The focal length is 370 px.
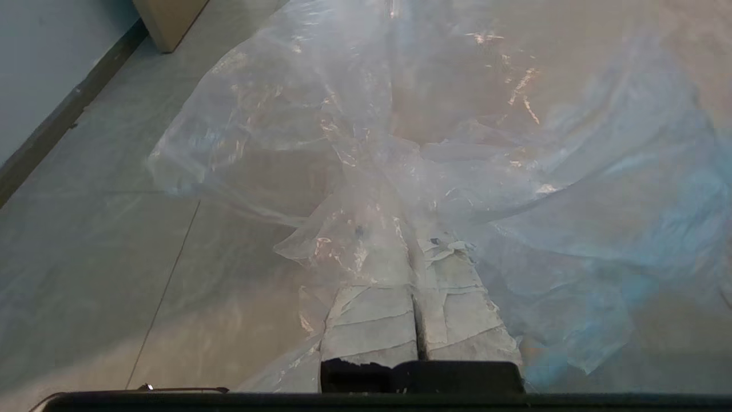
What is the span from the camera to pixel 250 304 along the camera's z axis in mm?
817

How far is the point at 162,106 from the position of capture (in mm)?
1345

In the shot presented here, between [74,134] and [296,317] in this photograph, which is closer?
[296,317]

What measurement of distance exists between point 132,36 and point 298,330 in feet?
5.285

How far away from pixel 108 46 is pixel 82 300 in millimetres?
1166

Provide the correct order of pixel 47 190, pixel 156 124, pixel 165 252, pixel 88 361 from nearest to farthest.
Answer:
1. pixel 88 361
2. pixel 165 252
3. pixel 47 190
4. pixel 156 124

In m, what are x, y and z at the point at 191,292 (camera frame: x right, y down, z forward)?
(-0.407, 0.197, 0.848)

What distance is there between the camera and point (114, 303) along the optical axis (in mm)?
840

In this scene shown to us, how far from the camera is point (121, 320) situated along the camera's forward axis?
812 mm

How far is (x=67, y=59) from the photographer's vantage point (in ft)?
4.293

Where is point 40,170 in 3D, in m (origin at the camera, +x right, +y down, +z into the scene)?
(-1.031, -0.114, 1.152)

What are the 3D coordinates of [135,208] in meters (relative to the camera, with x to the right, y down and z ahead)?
(-0.649, 0.006, 1.026)

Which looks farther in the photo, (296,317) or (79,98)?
(79,98)

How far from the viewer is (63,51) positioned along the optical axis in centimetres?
128.9

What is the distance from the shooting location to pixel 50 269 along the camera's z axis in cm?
90.7

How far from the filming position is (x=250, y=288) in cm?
84.3

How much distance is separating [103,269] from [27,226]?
1.034 feet

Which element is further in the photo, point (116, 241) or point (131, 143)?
point (131, 143)

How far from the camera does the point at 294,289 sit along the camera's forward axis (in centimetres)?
83.3

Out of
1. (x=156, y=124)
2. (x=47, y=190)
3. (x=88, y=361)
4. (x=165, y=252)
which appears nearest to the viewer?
(x=88, y=361)

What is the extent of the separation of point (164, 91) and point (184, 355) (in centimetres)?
106.8

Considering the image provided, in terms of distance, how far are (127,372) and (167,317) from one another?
122 mm

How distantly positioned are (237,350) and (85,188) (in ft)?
2.455
